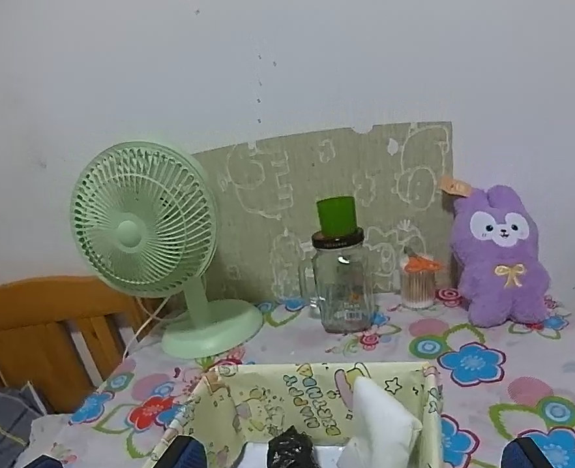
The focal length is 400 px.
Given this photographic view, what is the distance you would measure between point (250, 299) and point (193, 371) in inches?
9.06

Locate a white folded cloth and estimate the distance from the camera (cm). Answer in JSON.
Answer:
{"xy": [382, 452], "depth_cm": 23.7}

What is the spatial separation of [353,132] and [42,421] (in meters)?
0.798

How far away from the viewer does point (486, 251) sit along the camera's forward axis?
508 mm

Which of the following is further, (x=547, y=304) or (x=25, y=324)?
(x=25, y=324)

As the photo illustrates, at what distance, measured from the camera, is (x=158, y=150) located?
1.539ft

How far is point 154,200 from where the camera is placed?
47.4 cm

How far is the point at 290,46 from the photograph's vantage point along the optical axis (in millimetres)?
607

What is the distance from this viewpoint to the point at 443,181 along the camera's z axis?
60.3cm

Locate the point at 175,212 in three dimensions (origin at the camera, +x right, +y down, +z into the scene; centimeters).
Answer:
(-13.6, -3.0, 48.0)

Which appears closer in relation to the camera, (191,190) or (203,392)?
(203,392)

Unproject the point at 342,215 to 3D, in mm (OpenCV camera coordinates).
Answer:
(72, -25, 528)

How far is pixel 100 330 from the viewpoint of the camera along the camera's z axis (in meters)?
0.796

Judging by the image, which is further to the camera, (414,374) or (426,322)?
(426,322)

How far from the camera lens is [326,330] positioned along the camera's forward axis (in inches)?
22.31

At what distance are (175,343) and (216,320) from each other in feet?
0.250

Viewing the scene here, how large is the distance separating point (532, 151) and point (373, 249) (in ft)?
1.043

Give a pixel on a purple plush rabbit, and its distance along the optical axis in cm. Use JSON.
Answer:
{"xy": [502, 263], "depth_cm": 49.2}

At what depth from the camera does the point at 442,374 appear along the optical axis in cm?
41.3
